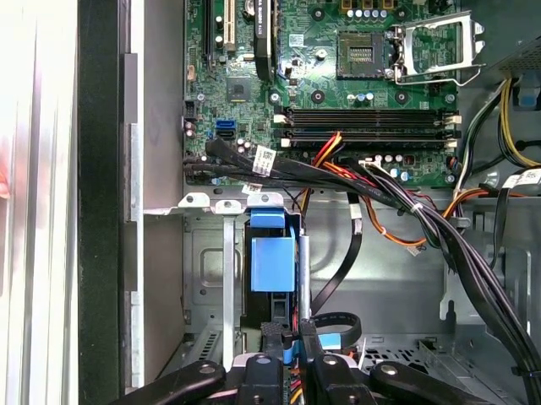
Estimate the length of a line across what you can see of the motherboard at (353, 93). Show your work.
True span ≈ 24.3 cm
Endpoints: (184, 93), (456, 93)
Span in pixels = 456 - 184 = 272 px
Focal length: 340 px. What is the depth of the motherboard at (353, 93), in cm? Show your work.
Depth = focal length × true span / span in pixels = 340 × 24.3 / 272 = 30.4 cm
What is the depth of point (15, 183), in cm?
32.2
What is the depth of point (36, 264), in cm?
32.3
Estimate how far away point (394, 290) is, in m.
0.318
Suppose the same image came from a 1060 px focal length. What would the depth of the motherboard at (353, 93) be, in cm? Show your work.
Depth = focal length × true span / span in pixels = 1060 × 24.3 / 272 = 94.7 cm
